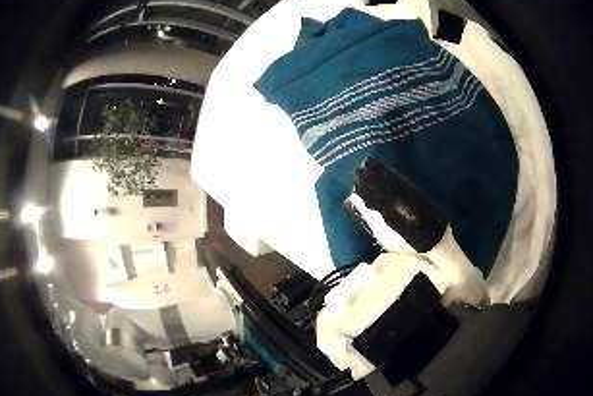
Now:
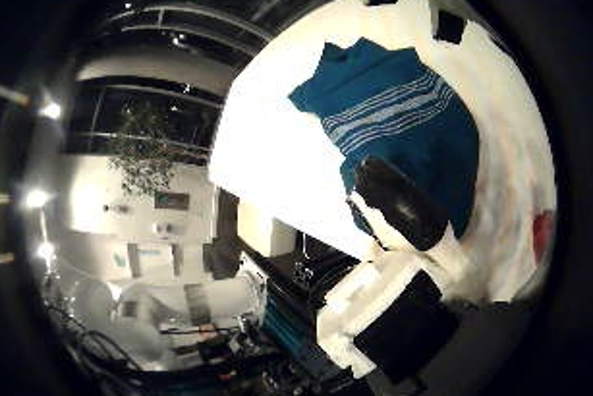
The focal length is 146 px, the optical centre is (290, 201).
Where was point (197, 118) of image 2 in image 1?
[183, 111]
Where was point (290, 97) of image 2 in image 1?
[256, 86]
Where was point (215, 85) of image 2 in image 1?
[199, 76]
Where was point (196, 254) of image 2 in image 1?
[188, 250]
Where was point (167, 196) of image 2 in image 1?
[154, 193]
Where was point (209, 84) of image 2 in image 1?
[193, 74]
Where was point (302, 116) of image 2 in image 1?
[272, 111]
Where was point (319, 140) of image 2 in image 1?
[291, 141]
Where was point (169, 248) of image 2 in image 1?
[161, 246]
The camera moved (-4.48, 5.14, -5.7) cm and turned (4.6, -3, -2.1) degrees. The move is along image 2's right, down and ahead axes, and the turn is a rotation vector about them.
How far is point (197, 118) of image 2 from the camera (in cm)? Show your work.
Match in image 1: (183, 111)
Lens distortion: too large to triangulate
Estimated depth ≈ 369.2 cm
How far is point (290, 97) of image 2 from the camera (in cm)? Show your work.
Match in image 1: (256, 86)
Lens distortion: too large to triangulate
Estimated depth ≈ 29.9 cm
